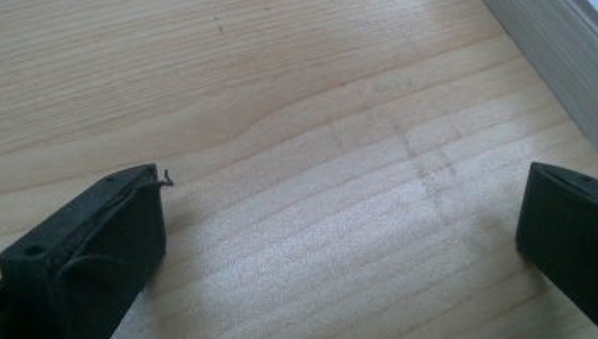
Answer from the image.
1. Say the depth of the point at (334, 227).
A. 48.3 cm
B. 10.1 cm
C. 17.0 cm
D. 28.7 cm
B
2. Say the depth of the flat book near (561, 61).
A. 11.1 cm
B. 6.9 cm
A
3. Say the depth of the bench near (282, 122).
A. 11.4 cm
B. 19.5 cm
A
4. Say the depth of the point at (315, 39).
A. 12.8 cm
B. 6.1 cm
A
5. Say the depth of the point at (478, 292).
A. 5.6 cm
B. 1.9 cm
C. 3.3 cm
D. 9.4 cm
D
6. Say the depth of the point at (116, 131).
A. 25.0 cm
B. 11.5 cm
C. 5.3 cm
B
